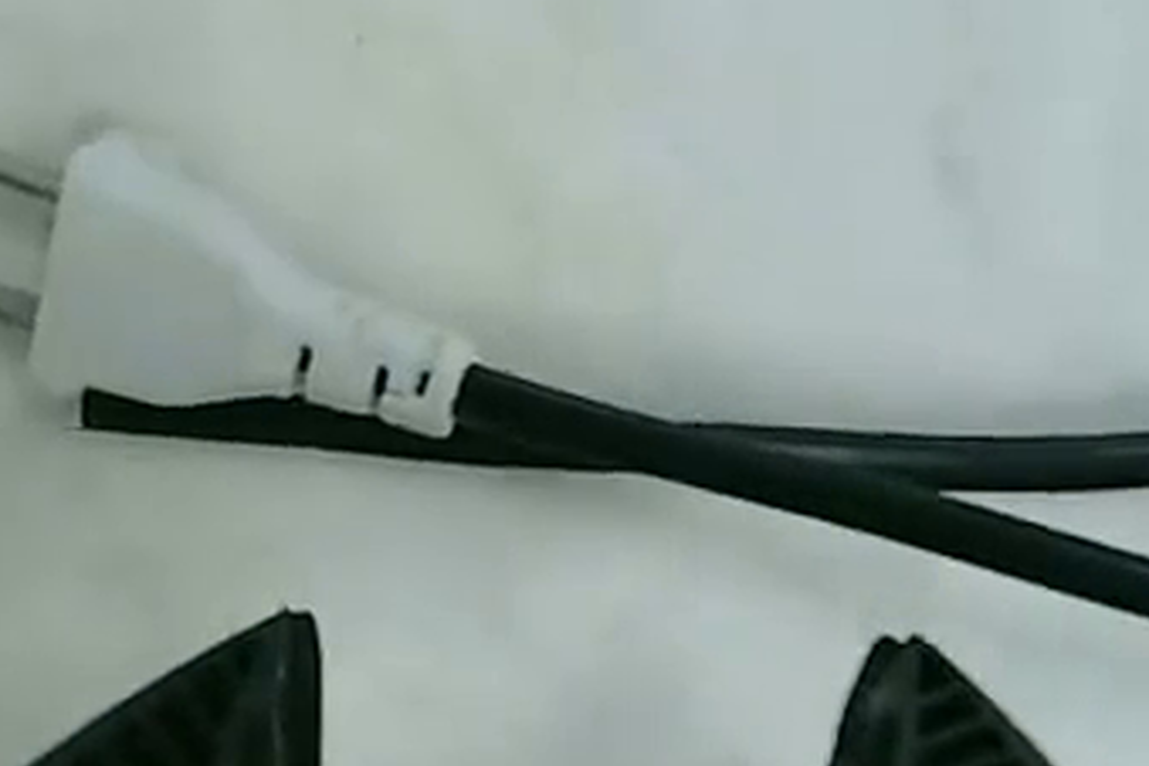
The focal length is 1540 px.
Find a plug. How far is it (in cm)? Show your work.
Pixel: (174, 310)
Edges: (126, 395), (239, 210)
Size in the image = √((239 − 126)² + (395 − 210)²) = 217 px
Actual size ≈ 2.3 cm
Distance = focal length × actual size ÷ size in the image = 1540 × 2.3 ÷ 217 = 16.3 cm
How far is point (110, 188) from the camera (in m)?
0.150
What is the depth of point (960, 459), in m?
0.146
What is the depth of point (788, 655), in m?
0.161
